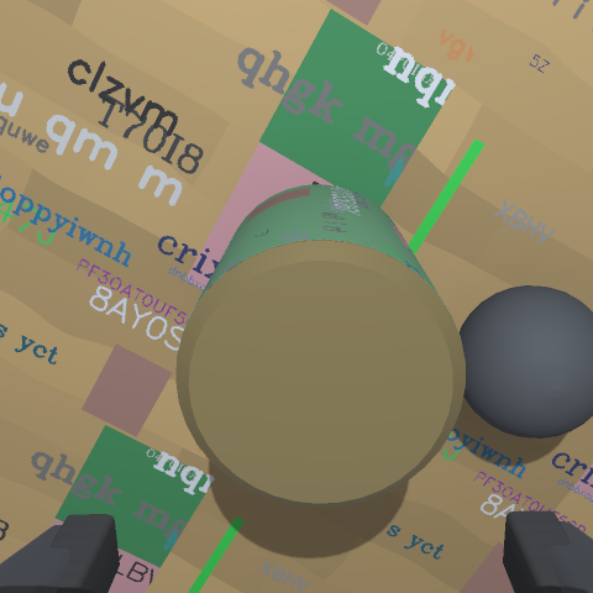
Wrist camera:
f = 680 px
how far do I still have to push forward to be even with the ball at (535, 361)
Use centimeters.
12.9cm.
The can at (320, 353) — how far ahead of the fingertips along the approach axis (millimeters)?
72mm.
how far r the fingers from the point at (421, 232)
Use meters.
0.188m.
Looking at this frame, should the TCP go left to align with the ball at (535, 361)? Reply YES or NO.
NO.
